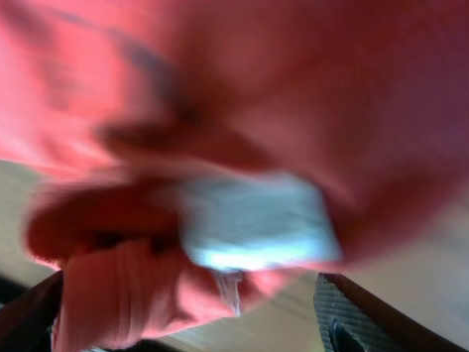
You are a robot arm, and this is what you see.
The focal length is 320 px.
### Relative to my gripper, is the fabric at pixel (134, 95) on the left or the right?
left

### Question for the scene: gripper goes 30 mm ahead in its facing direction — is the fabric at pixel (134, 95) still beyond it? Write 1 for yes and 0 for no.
1

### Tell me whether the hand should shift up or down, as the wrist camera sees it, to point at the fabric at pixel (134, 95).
up

